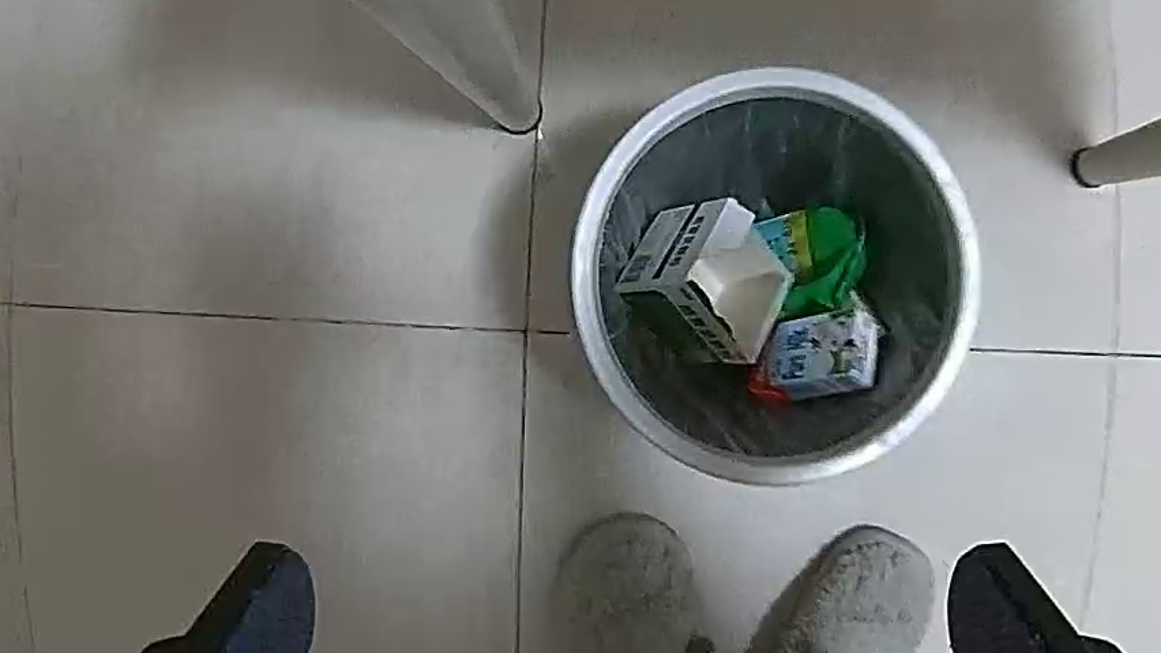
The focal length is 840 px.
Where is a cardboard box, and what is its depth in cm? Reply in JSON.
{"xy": [705, 282], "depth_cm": 53.7}
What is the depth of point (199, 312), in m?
0.736
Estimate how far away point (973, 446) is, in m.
0.750
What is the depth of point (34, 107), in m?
0.734
